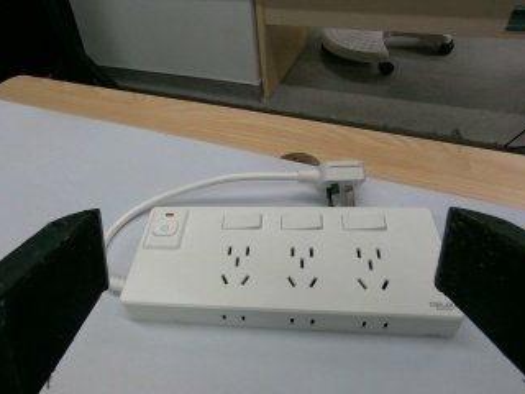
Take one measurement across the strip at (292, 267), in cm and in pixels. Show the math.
Real size: about 8.8 cm
Edges: (290, 327), (295, 207)
Size in the image = sqrt((295 - 290)^2 + (327 - 207)^2) = 120 px
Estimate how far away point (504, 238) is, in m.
0.075
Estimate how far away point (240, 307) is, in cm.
22.2
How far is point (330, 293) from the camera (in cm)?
22.1
